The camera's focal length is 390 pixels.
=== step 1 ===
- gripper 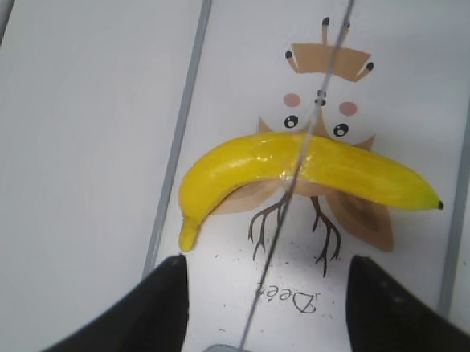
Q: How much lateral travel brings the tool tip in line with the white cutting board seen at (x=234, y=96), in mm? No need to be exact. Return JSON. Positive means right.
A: {"right_mm": -24}
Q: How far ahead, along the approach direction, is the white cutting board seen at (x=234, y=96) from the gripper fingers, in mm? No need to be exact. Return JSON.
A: {"result_mm": 218}
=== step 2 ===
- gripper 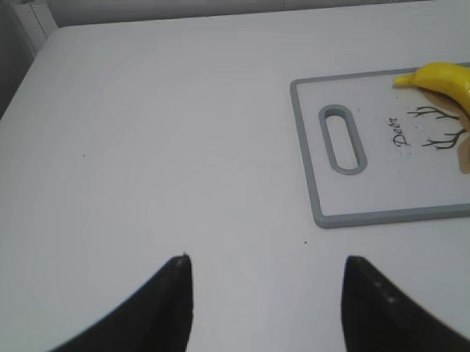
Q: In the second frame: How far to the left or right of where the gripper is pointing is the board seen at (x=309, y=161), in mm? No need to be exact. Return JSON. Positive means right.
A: {"right_mm": 52}
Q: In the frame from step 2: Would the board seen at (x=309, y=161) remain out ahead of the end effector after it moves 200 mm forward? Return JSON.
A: {"result": true}
